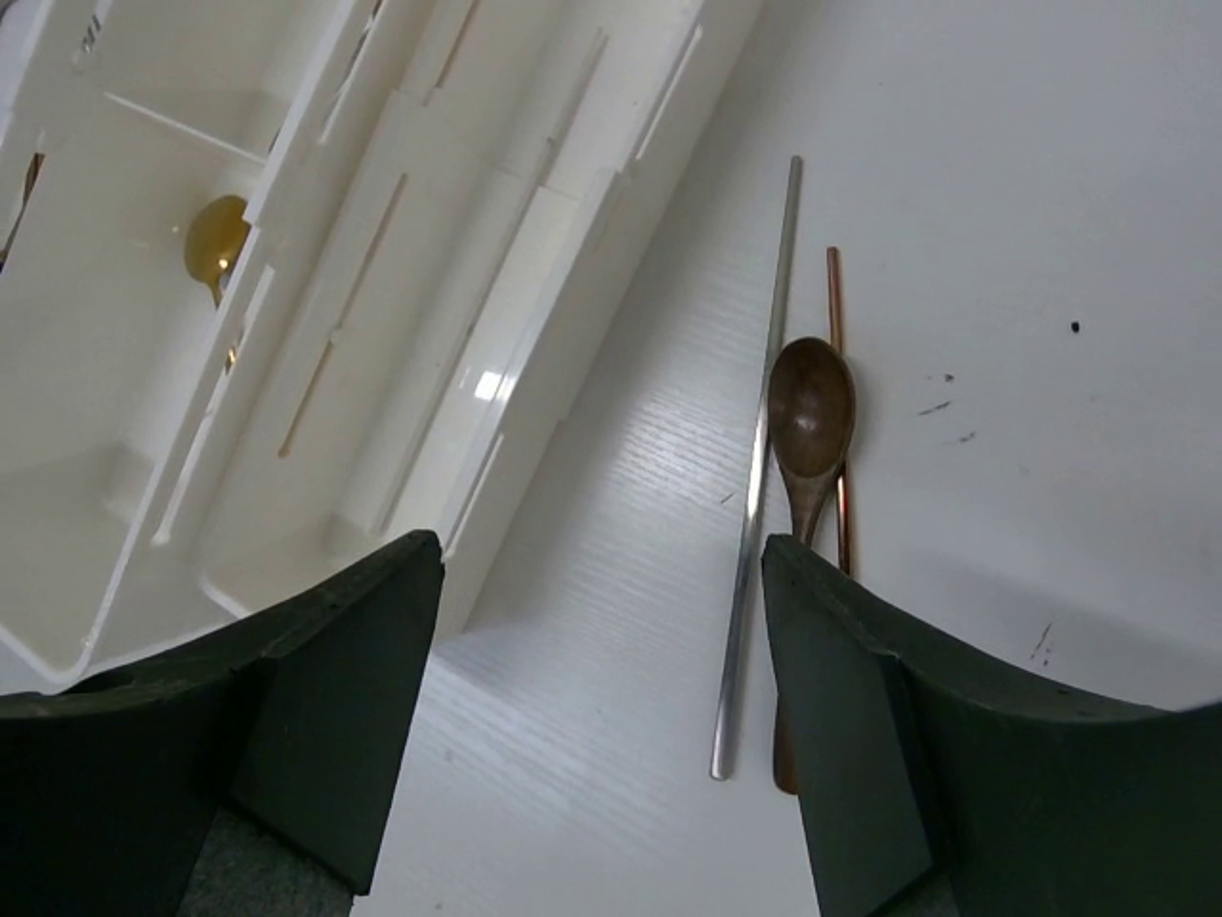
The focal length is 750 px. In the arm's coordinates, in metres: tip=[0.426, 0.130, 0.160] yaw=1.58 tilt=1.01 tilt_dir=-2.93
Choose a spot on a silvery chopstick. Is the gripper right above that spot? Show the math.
Silvery chopstick: at (758, 478)
Where the gripper would land: (731, 543)
Offset right in the picture ≈ 0.011 m
Offset up in the picture ≈ 0.024 m
Picture right, in the arm's axes = (cos(yaw), sin(yaw)) = (cos(1.58), sin(1.58)) = (-0.009, 1.000)
Picture up, in the arm's axes = (-sin(yaw), cos(yaw)) = (-1.000, -0.009)
Move = offset right * picture right + offset up * picture up = 0.011 * (-0.009, 1.000) + 0.024 * (-1.000, -0.009) = (-0.024, 0.011) m
New position = tip + move = (0.426, 0.130) + (-0.024, 0.011) = (0.402, 0.141) m
Length of the move = sqrt((-0.024)^2 + 0.011^2) = 0.026 m
Lined up (within 0.02 m)? 0.026 >= 0.02, so no
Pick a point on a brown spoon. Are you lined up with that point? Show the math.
Brown spoon: at (810, 411)
Where the gripper would land: (731, 543)
Offset right in the picture ≈ 0.031 m
Offset up in the picture ≈ 0.045 m
Picture right, in the arm's axes = (cos(yaw), sin(yaw)) = (cos(1.58), sin(1.58)) = (-0.009, 1.000)
Picture up, in the arm's axes = (-sin(yaw), cos(yaw)) = (-1.000, -0.009)
Move = offset right * picture right + offset up * picture up = 0.031 * (-0.009, 1.000) + 0.045 * (-1.000, -0.009) = (-0.045, 0.031) m
New position = tip + move = (0.426, 0.130) + (-0.045, 0.031) = (0.381, 0.161) m
Length of the move = sqrt((-0.045)^2 + 0.031^2) = 0.055 m
Lined up (within 0.02 m)? 0.055 >= 0.02, so no
